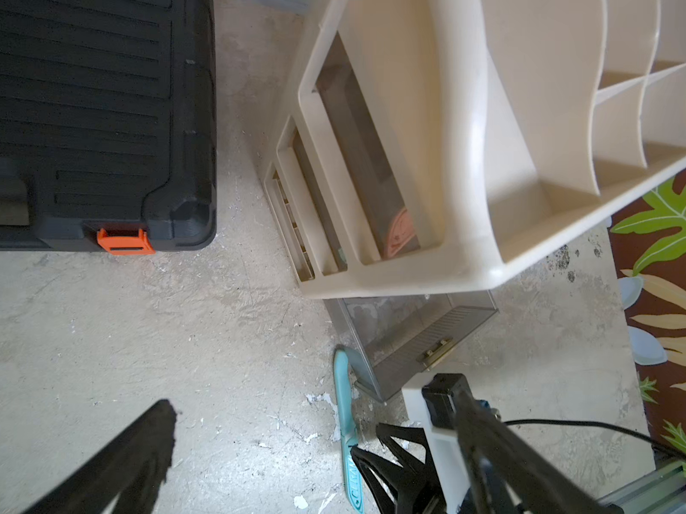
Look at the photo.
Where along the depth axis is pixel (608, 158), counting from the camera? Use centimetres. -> 18.6 centimetres.
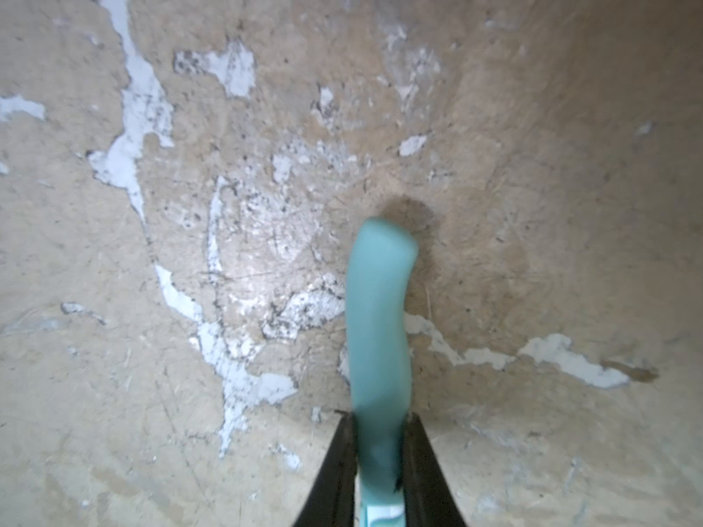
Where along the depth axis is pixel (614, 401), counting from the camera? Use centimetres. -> 9.5 centimetres.
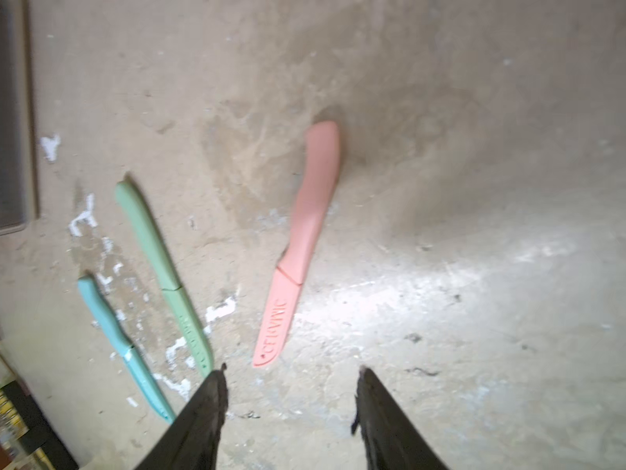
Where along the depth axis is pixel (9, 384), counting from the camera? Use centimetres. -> 40.4 centimetres.
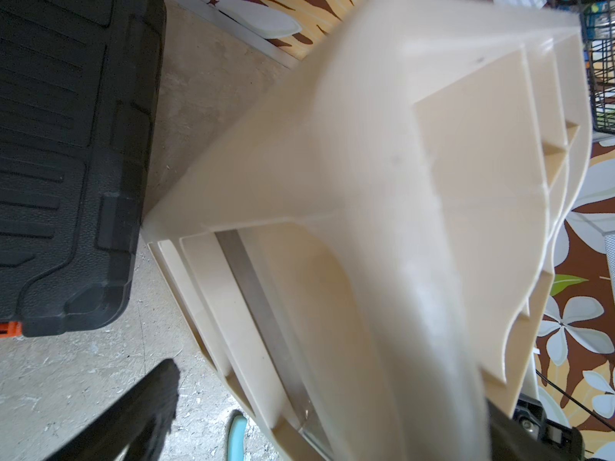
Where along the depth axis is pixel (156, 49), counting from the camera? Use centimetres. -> 21.5 centimetres.
